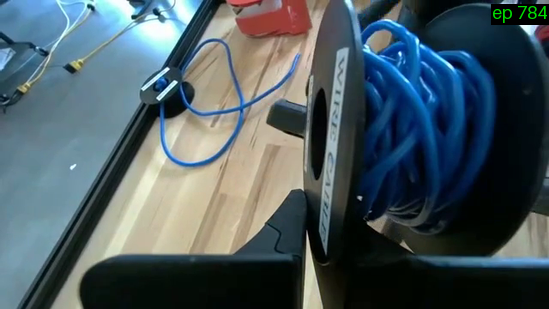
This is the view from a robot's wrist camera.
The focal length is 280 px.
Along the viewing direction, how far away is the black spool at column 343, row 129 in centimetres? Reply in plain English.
It's about 6.4 cm away.
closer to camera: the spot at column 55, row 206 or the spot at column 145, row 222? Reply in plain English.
The spot at column 145, row 222 is in front.
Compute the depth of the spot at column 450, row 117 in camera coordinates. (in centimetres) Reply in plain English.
Around 7.4 cm.
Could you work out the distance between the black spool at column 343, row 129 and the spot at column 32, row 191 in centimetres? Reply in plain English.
I'd say 234.4 cm.
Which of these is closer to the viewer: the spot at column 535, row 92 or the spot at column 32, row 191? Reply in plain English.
I'd say the spot at column 535, row 92.
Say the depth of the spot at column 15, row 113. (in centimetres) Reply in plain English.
Close to 234.0 cm.
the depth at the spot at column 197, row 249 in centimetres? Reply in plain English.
Roughly 28.8 cm from the viewpoint.
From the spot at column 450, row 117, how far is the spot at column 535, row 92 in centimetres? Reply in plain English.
I get 1.8 cm.
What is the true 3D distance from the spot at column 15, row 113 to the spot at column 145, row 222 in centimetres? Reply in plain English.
292.3 cm or so.
